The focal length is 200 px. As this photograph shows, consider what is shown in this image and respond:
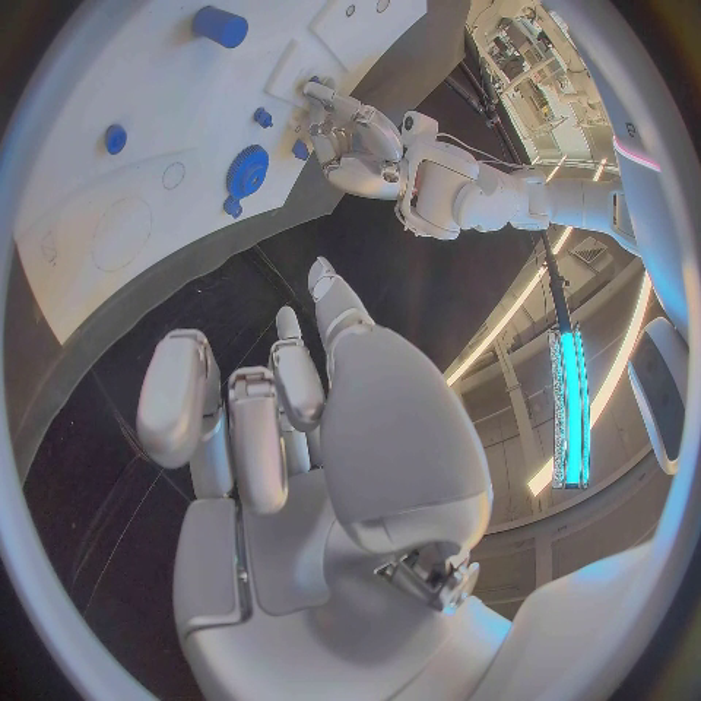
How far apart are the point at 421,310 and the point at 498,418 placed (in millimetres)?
2419

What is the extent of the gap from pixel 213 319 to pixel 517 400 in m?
2.982

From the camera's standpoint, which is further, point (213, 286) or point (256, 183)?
point (213, 286)

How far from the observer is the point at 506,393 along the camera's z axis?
226.6cm

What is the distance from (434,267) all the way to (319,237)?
66.2 centimetres

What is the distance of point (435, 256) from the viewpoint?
3.303 ft

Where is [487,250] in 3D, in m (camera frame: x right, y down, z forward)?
(0.897, -0.501, 0.980)

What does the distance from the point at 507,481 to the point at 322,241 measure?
3143 millimetres

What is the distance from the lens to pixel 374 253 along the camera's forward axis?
1001 mm

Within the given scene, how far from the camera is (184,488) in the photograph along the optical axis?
456mm

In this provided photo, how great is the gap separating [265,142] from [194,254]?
0.160 metres

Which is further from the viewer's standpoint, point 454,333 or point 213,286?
point 454,333

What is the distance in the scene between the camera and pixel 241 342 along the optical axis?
79.0cm

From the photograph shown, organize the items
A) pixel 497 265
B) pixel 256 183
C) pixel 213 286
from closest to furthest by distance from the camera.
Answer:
pixel 256 183, pixel 213 286, pixel 497 265

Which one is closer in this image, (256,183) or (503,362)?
(256,183)

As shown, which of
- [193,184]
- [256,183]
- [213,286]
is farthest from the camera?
[213,286]

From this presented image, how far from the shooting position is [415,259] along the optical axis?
1.014 m

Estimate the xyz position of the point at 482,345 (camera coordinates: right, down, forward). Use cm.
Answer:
(176.3, -5.2, 213.5)

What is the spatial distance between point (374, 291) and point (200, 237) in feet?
3.162

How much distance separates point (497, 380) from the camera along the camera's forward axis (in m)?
2.426

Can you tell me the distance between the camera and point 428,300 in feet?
3.644

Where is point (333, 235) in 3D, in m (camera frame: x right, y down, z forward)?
(-0.050, -0.466, 0.936)

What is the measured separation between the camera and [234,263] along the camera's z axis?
77.0cm
